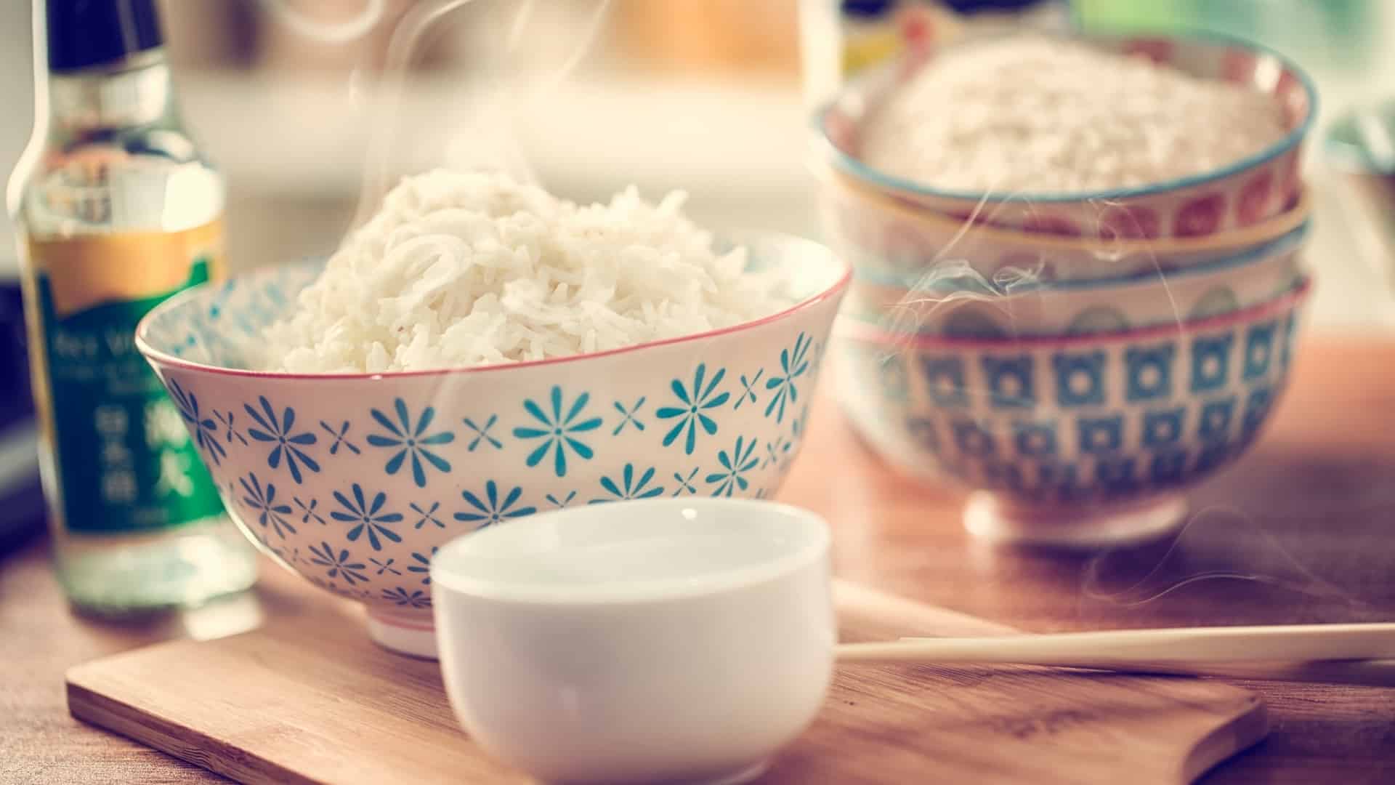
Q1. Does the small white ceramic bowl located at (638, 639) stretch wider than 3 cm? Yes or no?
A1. yes

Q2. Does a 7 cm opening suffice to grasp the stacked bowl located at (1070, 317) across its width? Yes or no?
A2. no

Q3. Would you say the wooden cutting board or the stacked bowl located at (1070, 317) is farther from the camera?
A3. the stacked bowl

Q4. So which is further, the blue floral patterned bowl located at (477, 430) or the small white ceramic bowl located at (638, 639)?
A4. the blue floral patterned bowl

